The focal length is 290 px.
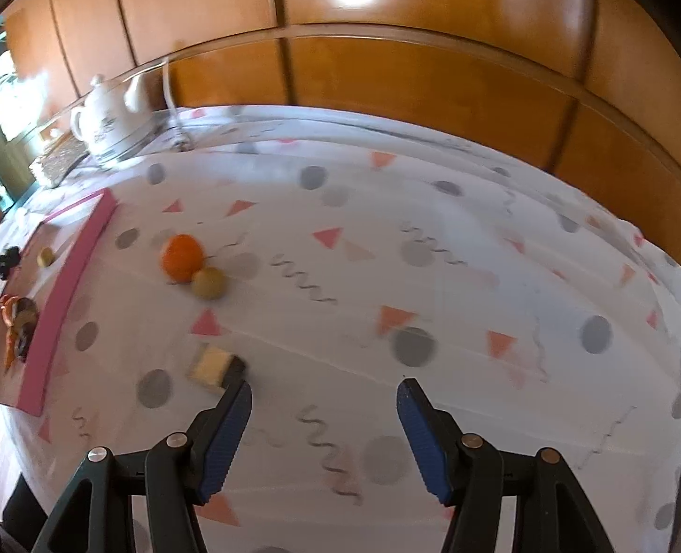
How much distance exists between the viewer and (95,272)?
22.8 centimetres

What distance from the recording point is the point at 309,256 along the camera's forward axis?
0.239m

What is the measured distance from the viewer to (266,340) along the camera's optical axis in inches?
7.54

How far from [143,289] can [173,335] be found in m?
0.064

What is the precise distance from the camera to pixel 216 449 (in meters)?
0.068

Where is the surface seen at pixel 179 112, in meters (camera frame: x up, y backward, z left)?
(0.328, -0.431, 0.301)

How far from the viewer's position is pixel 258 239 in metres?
0.252

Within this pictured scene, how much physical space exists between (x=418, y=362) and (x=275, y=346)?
9.7cm

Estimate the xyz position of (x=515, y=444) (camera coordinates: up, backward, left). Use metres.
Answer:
(-0.106, -0.142, -0.119)

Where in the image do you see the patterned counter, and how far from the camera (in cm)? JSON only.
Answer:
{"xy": [424, 283], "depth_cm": 22.2}

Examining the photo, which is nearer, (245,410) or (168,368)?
(245,410)

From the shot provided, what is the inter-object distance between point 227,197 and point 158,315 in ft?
0.492

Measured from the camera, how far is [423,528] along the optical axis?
4.49 inches

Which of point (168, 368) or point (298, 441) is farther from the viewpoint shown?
point (168, 368)

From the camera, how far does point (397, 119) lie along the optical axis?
352mm

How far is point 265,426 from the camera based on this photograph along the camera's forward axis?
0.509ft

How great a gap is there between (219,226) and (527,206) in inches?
11.95

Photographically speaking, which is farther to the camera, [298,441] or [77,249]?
[77,249]
